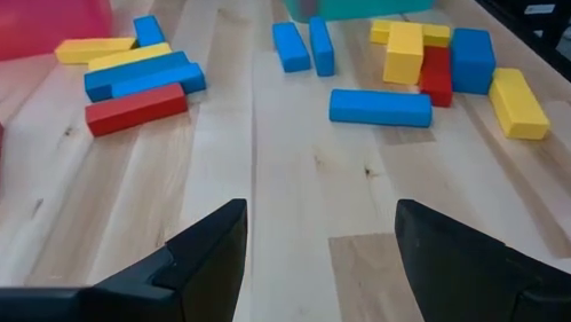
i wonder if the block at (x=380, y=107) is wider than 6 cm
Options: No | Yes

No

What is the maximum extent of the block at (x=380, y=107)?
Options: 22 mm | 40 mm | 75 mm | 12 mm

75 mm

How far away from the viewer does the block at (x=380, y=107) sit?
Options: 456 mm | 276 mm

276 mm

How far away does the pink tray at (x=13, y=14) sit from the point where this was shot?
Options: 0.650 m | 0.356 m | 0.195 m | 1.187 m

0.356 m

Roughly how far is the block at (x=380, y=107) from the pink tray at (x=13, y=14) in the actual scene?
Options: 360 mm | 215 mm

360 mm

